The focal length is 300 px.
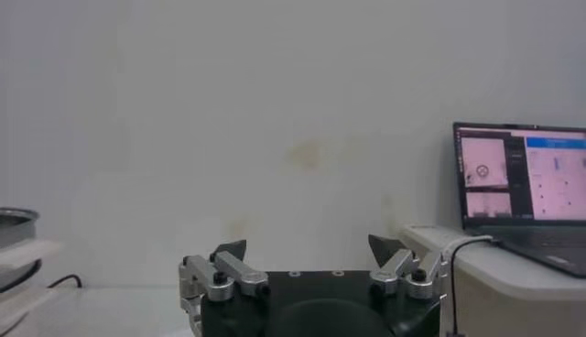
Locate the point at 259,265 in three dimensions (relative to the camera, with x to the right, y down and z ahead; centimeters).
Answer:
(-8.5, 21.6, 71.5)

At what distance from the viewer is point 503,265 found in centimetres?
47.0

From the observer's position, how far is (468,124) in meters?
0.726

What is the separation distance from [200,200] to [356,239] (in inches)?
15.10

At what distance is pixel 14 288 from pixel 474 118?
3.049 feet

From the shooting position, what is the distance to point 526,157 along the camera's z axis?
0.721m

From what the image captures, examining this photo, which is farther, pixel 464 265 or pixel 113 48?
pixel 113 48

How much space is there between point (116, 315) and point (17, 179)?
411 millimetres

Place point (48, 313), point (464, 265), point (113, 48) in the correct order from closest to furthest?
point (464, 265), point (48, 313), point (113, 48)

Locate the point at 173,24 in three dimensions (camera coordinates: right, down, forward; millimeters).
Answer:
(-279, -343, 686)

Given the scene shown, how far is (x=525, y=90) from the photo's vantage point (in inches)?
30.11

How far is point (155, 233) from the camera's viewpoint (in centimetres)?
69.7

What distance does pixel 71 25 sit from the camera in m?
0.676

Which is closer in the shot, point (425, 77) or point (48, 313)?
point (48, 313)

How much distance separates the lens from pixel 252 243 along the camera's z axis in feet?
2.342

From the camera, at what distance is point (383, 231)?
29.15 inches

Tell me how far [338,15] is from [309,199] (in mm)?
440
